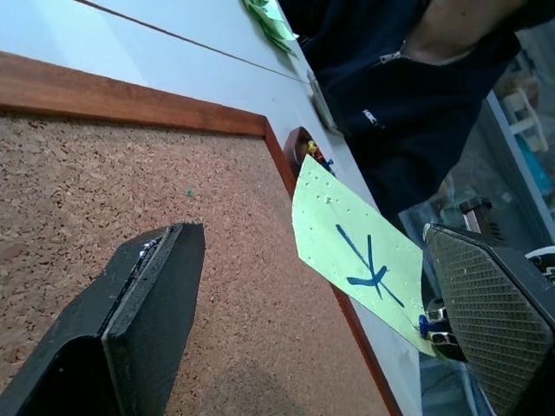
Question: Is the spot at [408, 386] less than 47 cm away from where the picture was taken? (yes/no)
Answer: Yes.

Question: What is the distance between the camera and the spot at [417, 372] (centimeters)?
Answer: 37.1 cm.

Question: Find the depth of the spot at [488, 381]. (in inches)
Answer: 2.9 in.

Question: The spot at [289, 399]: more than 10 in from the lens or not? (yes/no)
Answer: No.

